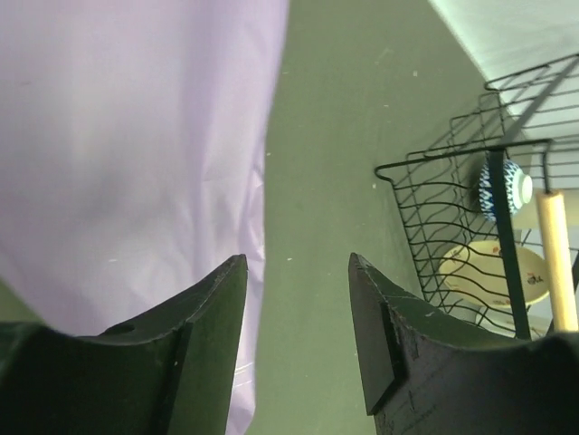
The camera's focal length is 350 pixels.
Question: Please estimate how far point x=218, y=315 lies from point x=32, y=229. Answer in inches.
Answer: roughly 7.3 inches

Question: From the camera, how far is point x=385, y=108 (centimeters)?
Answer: roughly 45.7 centimeters

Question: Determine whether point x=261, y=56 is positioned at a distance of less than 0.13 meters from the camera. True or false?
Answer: false

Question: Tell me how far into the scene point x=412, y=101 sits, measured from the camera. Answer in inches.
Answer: roughly 19.6 inches

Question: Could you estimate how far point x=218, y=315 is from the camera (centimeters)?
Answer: roughly 10.1 centimeters

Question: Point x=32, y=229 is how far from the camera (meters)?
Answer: roughly 0.218 meters

